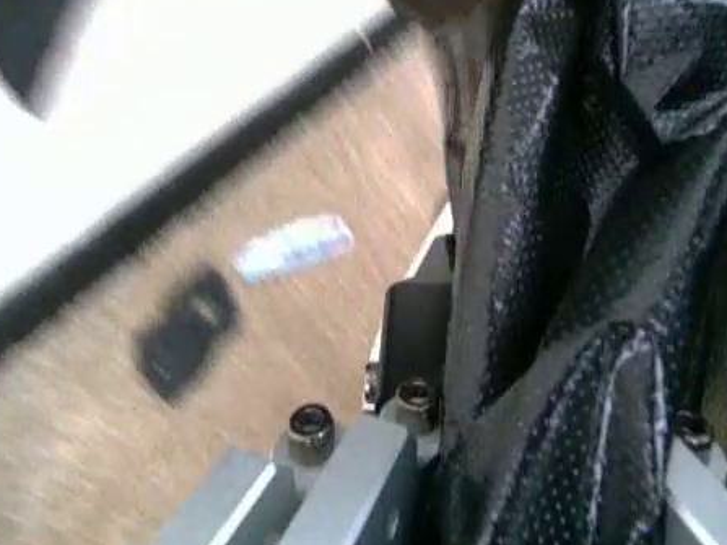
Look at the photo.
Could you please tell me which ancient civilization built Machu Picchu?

The Inca

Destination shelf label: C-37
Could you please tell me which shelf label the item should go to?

The item should go to shelf label C-37.

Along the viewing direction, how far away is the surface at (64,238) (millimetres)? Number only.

437

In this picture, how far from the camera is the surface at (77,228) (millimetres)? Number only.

440

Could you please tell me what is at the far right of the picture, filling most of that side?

It is a crumpled, dark, shiny material with a pattern of small dots.

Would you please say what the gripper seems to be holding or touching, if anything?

The gripper appears to be holding or touching a dark, dotted, crumpled material.

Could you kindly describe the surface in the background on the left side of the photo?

It is a light brown surface that looks like wood.

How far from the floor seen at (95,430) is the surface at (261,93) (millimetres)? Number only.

258

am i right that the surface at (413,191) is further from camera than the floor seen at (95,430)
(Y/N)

Y

